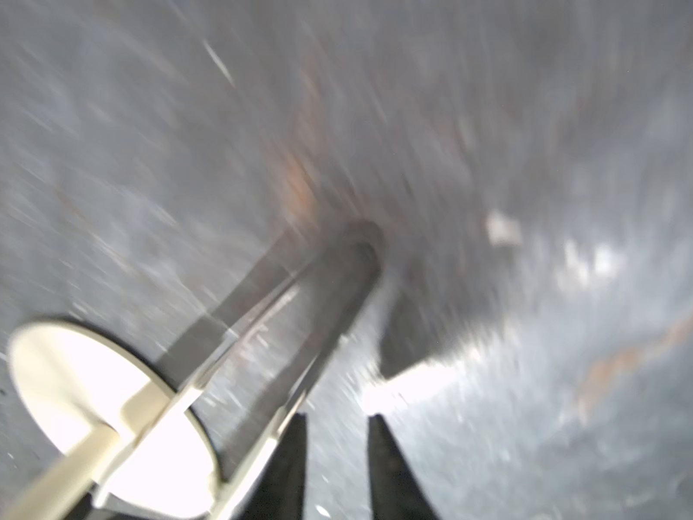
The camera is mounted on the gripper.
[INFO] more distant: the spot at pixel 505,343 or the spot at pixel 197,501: The spot at pixel 197,501
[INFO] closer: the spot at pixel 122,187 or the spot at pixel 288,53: The spot at pixel 288,53
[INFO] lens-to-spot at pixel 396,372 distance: 10.2 cm
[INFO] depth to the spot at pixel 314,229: 9.0 cm
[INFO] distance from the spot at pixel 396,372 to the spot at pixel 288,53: 9.5 cm
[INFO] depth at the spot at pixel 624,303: 7.5 cm
